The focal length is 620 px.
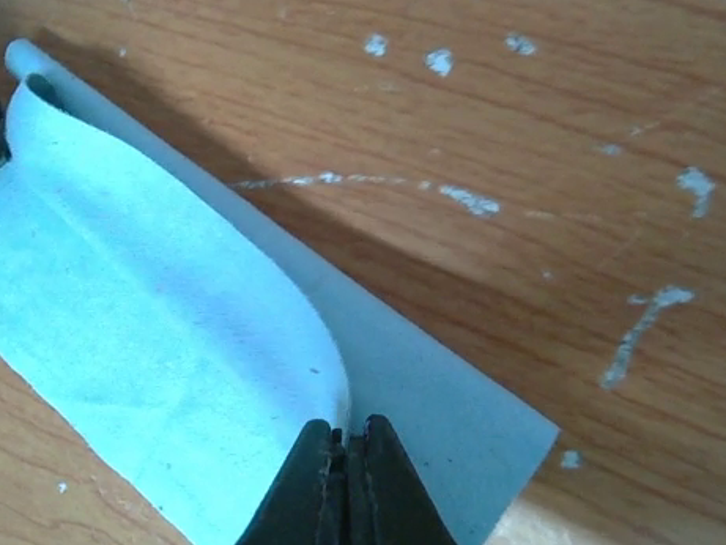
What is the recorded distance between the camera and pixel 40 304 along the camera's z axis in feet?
0.475

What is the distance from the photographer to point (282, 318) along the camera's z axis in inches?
4.61

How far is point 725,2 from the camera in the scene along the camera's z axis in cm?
9.0

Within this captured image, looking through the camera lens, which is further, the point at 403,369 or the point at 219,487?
the point at 219,487

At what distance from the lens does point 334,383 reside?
11.1 cm

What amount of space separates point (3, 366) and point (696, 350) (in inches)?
6.06

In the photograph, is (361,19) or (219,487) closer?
(361,19)

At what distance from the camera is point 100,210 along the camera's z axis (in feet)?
0.428

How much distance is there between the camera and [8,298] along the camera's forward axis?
14.8 centimetres

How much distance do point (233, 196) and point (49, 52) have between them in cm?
5.9

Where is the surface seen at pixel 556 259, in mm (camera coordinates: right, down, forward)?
(32, -2, 104)

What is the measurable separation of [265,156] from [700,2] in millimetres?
77

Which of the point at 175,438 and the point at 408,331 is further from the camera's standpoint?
the point at 175,438

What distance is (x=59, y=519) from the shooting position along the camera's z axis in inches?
6.04

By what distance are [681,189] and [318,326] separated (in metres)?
0.064

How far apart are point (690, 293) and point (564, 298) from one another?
0.019 meters

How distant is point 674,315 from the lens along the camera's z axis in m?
0.099

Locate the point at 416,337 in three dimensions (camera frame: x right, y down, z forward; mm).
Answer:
(10, 12, 113)

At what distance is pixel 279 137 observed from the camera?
118 millimetres

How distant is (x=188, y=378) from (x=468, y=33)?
0.291ft

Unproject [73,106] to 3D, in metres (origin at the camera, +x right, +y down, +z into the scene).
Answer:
(-0.064, -0.036, 0.130)
